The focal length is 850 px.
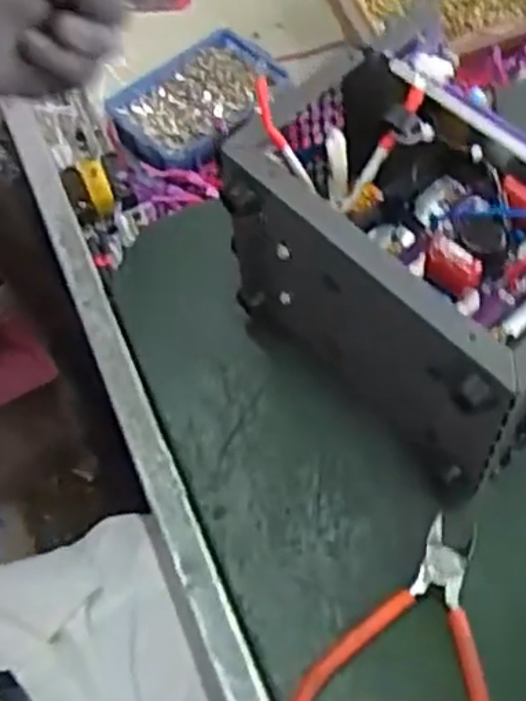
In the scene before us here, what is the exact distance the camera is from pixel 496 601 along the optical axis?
486mm

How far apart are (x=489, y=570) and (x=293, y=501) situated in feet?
0.395

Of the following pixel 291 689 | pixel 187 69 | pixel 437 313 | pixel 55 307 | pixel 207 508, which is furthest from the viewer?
pixel 55 307

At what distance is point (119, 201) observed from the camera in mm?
699

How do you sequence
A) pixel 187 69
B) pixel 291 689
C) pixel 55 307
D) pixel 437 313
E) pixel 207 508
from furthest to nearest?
pixel 55 307, pixel 187 69, pixel 207 508, pixel 291 689, pixel 437 313

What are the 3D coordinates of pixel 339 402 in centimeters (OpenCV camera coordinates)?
(4.9, 3.3, 54.8)

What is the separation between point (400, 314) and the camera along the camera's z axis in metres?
0.419

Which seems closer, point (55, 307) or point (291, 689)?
point (291, 689)

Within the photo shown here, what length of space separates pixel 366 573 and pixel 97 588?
20.7cm

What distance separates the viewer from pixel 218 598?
50.5cm

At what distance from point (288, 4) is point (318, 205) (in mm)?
555

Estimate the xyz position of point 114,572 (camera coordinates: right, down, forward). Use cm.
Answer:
(-10.2, 15.4, 62.2)

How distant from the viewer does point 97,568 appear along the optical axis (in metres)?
0.630

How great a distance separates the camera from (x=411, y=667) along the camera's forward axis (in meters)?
0.479

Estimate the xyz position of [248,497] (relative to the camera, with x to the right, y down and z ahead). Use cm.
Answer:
(-0.8, 8.8, 52.8)

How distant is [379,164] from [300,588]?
0.814 feet

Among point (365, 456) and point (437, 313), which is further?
point (365, 456)

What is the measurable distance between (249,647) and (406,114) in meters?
0.308

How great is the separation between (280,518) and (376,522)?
58 mm

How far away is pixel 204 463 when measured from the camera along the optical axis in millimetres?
544

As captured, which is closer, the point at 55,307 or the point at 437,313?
the point at 437,313

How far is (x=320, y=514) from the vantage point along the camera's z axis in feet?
1.701

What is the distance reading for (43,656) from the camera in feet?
1.826
